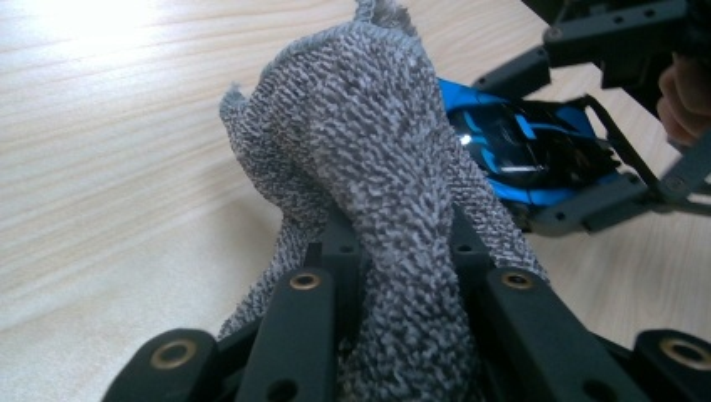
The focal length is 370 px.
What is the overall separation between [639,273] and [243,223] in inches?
10.11

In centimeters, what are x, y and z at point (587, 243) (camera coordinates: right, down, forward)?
(15.2, 2.8, 23.7)

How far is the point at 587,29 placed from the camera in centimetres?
15.7

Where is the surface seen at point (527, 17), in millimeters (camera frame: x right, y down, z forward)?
(201, -215, 423)

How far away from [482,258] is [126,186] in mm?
132

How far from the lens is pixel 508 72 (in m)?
0.170

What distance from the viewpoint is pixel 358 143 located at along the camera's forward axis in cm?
8.3

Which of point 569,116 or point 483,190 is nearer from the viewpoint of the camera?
point 483,190

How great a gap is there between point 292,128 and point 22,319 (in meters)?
0.099

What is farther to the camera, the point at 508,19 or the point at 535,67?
the point at 508,19

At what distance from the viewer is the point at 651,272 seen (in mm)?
248

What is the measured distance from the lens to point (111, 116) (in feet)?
0.498

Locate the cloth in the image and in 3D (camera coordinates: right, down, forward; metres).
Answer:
(378, 186), at (0.005, -0.003, 0.080)

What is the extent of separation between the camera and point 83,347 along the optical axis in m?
0.109

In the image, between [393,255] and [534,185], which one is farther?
[534,185]

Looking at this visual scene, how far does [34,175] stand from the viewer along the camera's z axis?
12.8cm

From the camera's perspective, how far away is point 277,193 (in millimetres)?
110

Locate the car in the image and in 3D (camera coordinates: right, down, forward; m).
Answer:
(539, 154), at (0.074, -0.019, 0.146)

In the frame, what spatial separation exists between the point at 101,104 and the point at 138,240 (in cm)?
6.6
